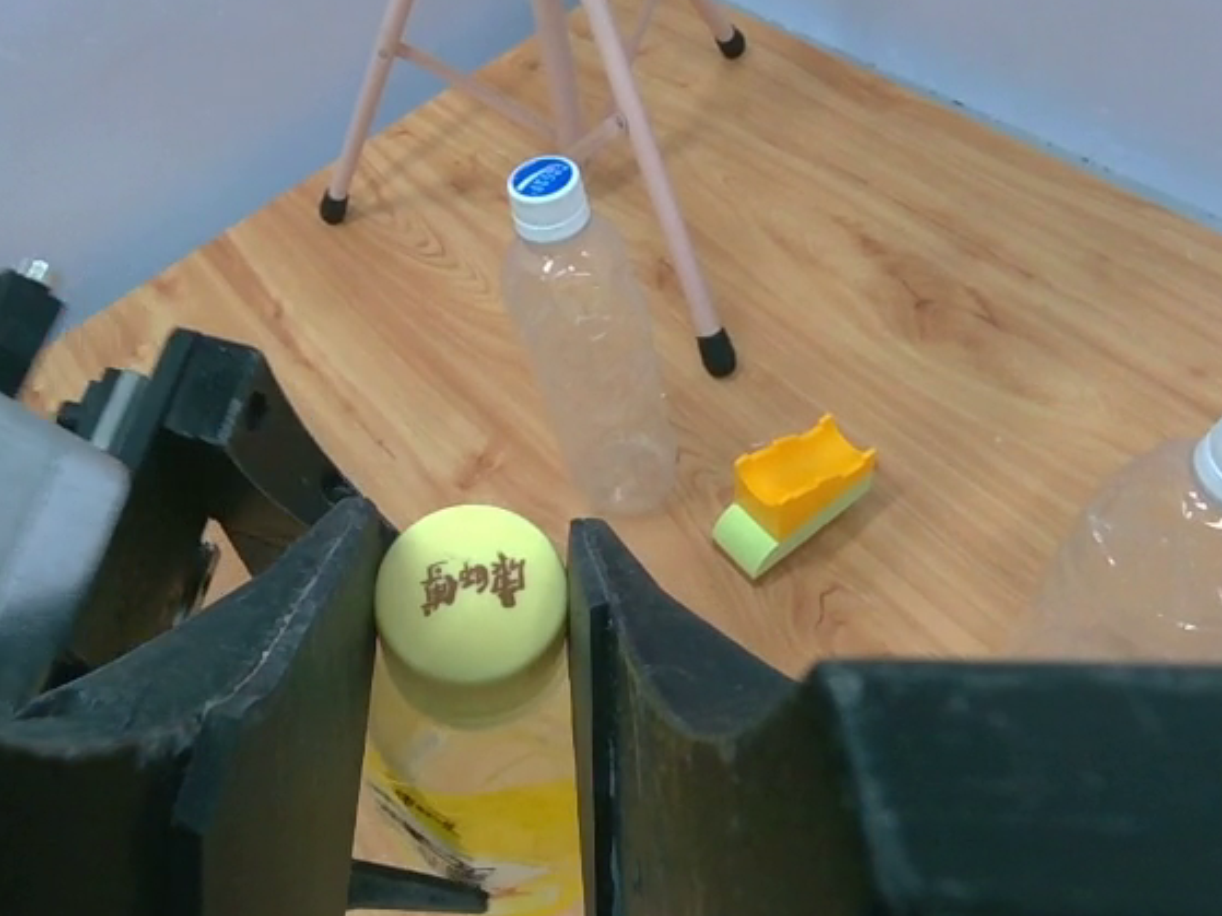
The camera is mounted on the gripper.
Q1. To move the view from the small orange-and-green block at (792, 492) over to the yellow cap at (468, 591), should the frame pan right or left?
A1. left

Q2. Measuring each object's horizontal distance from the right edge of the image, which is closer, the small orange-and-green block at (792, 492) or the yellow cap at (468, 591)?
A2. the small orange-and-green block

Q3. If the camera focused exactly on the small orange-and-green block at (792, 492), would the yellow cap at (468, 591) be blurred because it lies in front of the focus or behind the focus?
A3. in front of the focus

